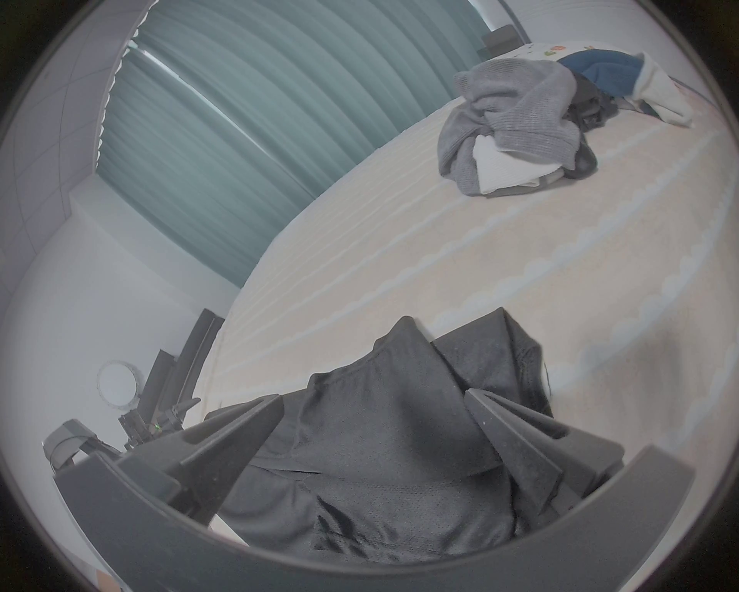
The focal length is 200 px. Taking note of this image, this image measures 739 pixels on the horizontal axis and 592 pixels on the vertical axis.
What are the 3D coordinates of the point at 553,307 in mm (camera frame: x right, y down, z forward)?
(129, 7, 109)

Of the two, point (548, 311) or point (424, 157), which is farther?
point (424, 157)

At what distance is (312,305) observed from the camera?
1.104 feet

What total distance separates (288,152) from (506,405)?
1.627m

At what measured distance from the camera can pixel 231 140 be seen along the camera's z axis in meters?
1.009

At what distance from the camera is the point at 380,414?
0.146 metres

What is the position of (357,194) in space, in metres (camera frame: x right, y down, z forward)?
(-0.037, -0.312, 0.570)

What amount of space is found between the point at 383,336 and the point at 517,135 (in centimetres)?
24.2

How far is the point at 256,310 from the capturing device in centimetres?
58.0

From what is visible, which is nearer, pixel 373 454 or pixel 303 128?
pixel 373 454

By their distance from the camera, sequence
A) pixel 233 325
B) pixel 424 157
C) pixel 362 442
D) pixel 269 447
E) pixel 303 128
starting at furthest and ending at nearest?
pixel 303 128 > pixel 233 325 > pixel 424 157 > pixel 269 447 > pixel 362 442

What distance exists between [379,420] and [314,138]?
5.003ft

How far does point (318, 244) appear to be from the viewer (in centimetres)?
52.6

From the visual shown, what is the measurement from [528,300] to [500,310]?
0.025 m

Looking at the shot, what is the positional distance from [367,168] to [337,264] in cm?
61.8

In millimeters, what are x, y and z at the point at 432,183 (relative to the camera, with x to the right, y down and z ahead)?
(109, -196, 307)

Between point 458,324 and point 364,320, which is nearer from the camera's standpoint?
point 458,324

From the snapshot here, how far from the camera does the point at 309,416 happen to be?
0.189 m

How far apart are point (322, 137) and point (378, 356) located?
1457 mm

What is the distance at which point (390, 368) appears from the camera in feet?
0.545

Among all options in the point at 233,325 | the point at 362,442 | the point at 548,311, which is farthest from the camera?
the point at 233,325

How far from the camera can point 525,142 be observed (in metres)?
0.128

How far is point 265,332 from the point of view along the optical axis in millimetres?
428
